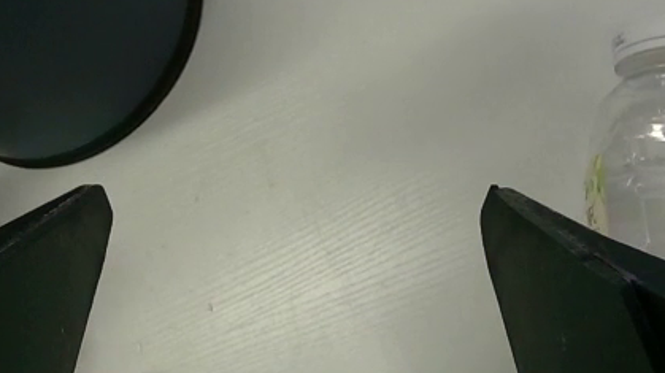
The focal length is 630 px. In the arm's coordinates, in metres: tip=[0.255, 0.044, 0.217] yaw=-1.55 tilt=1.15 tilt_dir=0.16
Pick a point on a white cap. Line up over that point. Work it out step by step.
White cap: at (657, 32)
Spot straight below the gripper: (412, 252)
Offset right in the picture ≈ 0.127 m
Offset up in the picture ≈ 0.096 m
Picture right, in the arm's axes = (cos(yaw), sin(yaw)) = (cos(-1.55), sin(-1.55)) = (0.021, -1.000)
Picture up, in the arm's axes = (-sin(yaw), cos(yaw)) = (1.000, 0.021)
Move = offset right × picture right + offset up × picture up = 0.127 × (0.021, -1.000) + 0.096 × (1.000, 0.021) = (0.099, -0.125) m
Target = tip + move = (0.255, 0.044) + (0.099, -0.125) = (0.354, -0.081) m
Distance to move = √(0.099² + (-0.125)²) = 0.159 m
Lined up before the move (within 0.02 m)? 0.159 ≥ 0.02, so no
